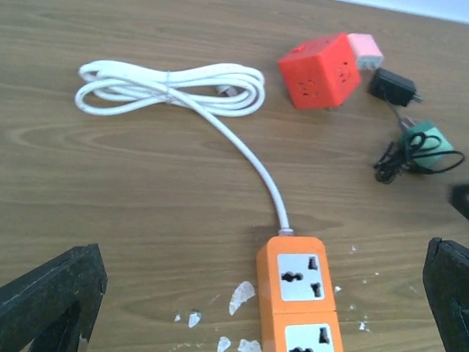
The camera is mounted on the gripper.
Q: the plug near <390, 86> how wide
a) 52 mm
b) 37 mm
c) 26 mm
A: b) 37 mm
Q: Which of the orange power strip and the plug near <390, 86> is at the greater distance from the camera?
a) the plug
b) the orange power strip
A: a) the plug
